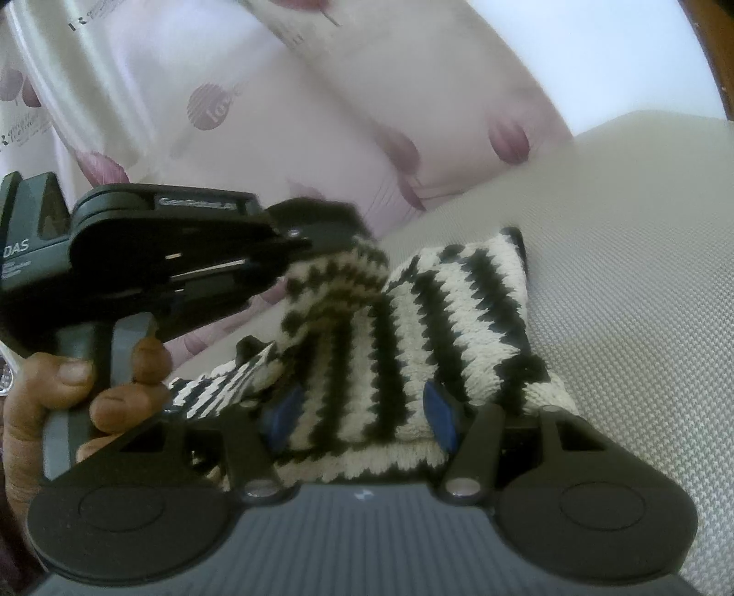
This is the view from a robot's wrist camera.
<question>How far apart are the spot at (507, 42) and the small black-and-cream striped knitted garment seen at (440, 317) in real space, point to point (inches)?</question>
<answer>16.4 inches.</answer>
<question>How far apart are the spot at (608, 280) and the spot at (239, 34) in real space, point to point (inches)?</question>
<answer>21.2 inches.</answer>
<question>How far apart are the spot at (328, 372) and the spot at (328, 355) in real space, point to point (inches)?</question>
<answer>0.8 inches.</answer>
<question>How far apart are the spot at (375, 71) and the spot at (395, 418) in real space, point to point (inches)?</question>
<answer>15.6 inches.</answer>
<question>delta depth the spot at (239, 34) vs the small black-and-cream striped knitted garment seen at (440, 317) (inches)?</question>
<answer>5.8 inches.</answer>
